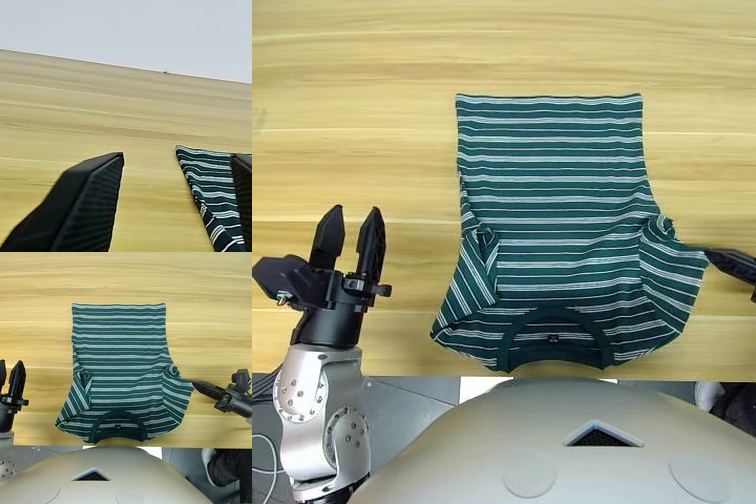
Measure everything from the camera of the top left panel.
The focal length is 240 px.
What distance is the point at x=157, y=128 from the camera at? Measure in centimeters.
About 43.0 centimeters.
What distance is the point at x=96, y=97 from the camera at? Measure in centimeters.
About 53.8 centimeters.
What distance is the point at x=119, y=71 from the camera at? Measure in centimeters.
About 72.4 centimeters.
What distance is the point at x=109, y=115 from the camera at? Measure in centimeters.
About 46.1 centimeters.
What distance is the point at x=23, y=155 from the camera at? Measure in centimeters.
About 32.4 centimeters.
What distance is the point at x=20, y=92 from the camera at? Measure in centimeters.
About 52.3 centimeters.
